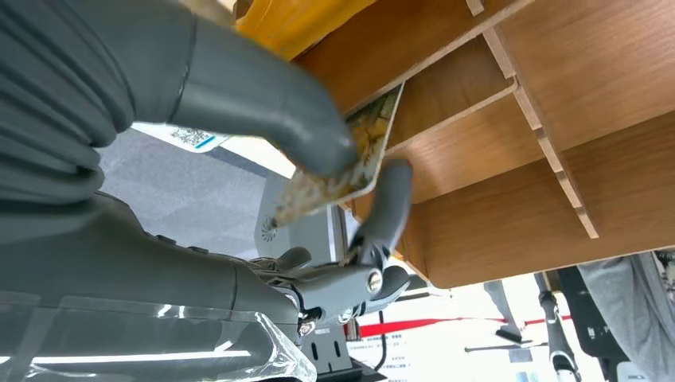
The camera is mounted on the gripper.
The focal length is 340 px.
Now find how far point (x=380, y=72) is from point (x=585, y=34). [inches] 3.8in
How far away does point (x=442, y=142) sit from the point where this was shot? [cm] 20.6cm
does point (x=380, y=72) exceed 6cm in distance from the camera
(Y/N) Y
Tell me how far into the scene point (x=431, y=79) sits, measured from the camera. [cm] 14.8cm
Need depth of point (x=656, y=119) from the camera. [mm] 173mm
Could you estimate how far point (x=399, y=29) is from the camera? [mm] 134mm
